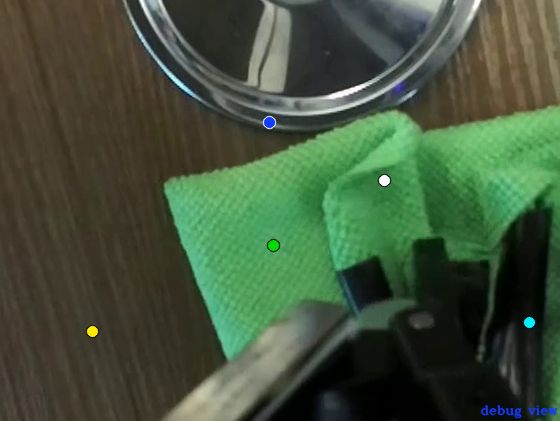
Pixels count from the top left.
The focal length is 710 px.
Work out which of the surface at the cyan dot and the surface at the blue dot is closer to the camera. surface at the cyan dot
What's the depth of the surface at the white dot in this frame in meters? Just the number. 0.174
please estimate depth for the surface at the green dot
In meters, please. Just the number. 0.183
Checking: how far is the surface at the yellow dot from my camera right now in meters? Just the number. 0.224
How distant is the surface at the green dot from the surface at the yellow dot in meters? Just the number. 0.072
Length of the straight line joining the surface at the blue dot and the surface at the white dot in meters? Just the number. 0.041
